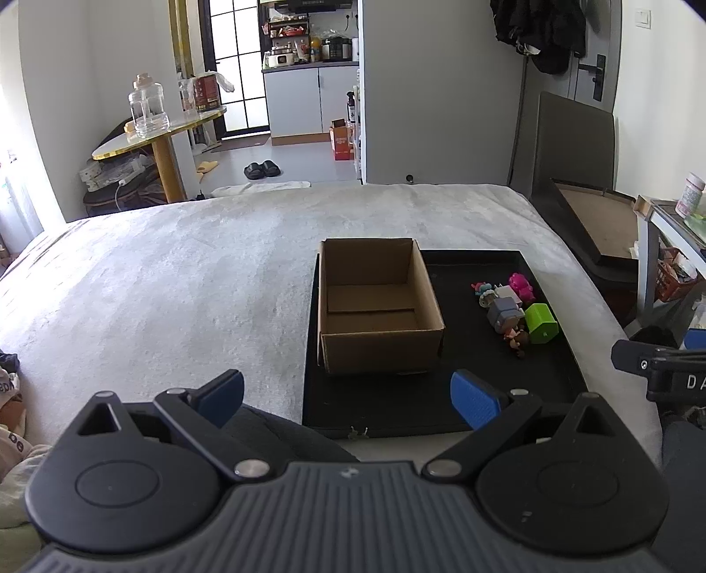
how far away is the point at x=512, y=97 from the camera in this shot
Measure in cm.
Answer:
141.4 cm
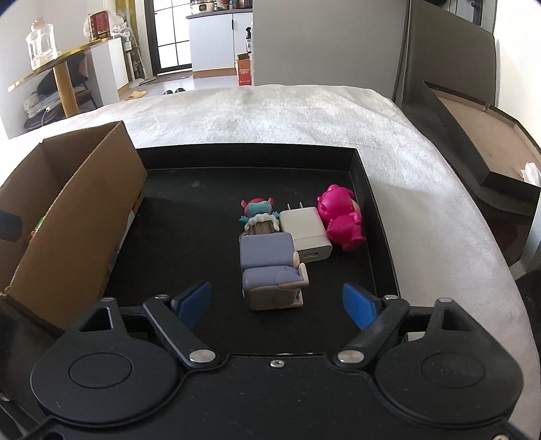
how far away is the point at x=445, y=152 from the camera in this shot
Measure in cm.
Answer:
40.2 cm
